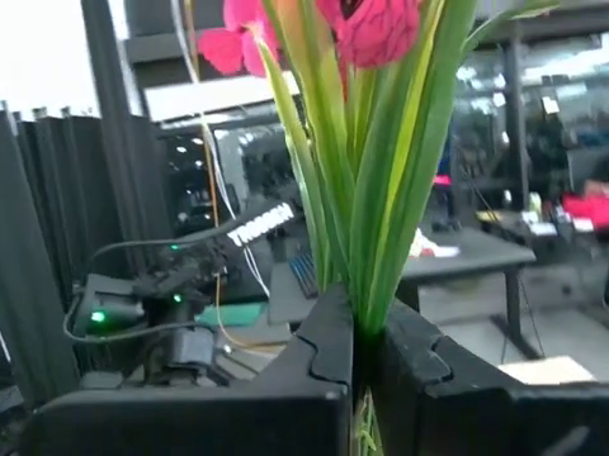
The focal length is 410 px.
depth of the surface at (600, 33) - 348 cm
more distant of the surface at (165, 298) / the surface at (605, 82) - the surface at (605, 82)
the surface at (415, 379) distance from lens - 6 cm
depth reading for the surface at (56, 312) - 224 cm
